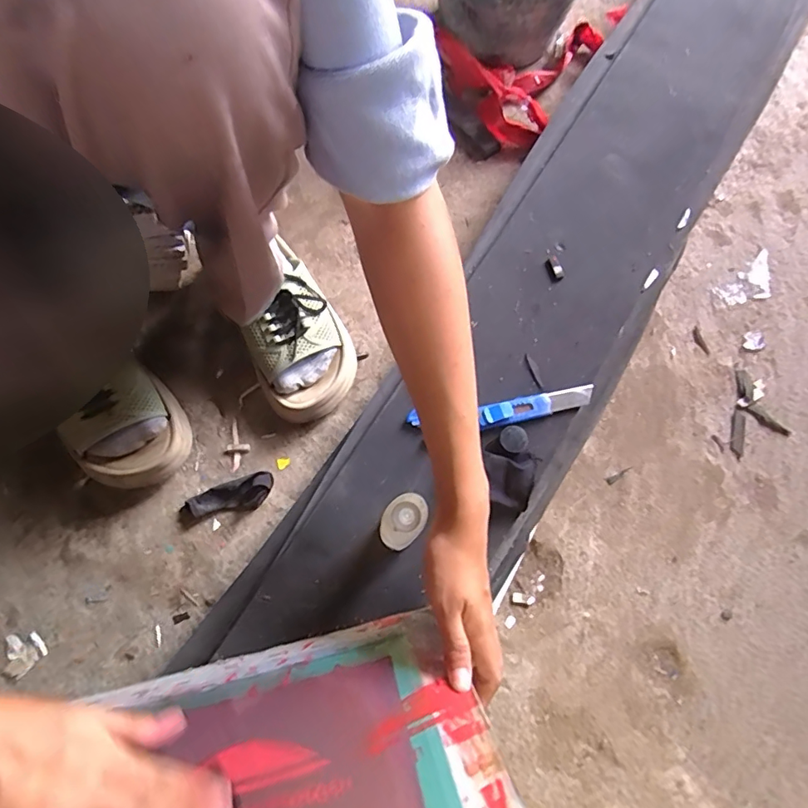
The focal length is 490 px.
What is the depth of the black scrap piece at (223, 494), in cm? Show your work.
Opposite edges: (181, 511), (274, 480)
Real span ~ 9.5 cm
Span in pixels = sqrt((274 - 181)**2 + (511 - 480)**2) = 98 px
Depth = focal length * real span / span in pixels = 490 * 9.5 / 98 = 47.5 cm
